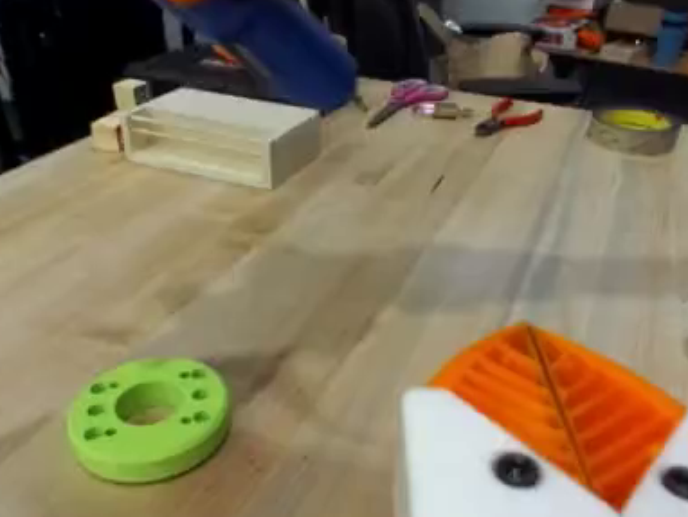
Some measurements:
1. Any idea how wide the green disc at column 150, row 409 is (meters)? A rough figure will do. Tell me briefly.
Width-wise, the green disc at column 150, row 409 comes in at 0.09 m.
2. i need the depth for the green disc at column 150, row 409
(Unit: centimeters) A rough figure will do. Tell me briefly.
The green disc at column 150, row 409 has a depth from the camera of 39 cm.
